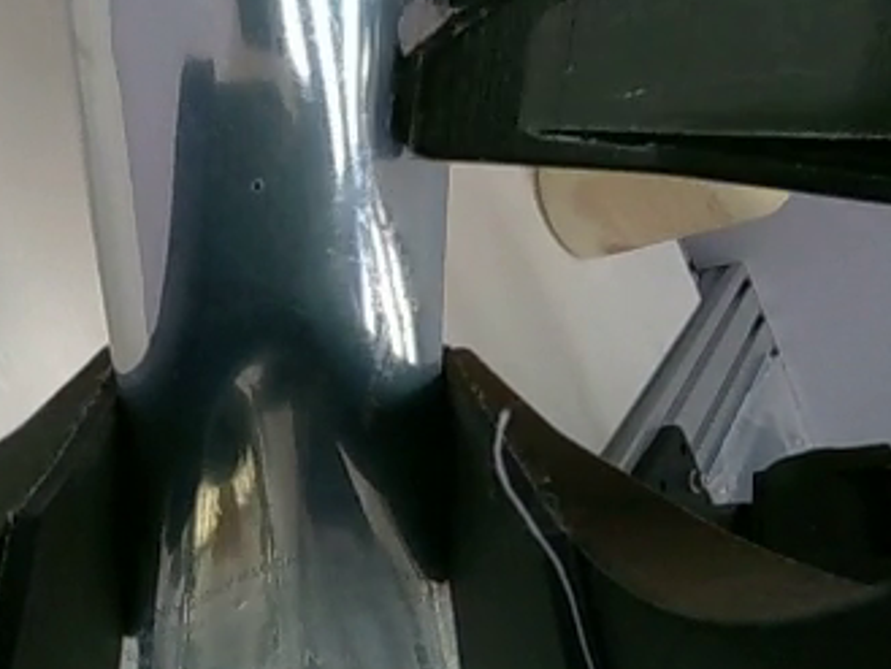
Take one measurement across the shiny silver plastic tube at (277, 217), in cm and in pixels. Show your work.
Actual span ≈ 4.1 cm
Edge pixels: (96, 231), (444, 206)
Apparent span = √((444 − 96)² + (231 − 206)²) = 349 px
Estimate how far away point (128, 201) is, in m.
0.116
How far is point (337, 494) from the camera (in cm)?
12.0
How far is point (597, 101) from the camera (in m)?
0.113
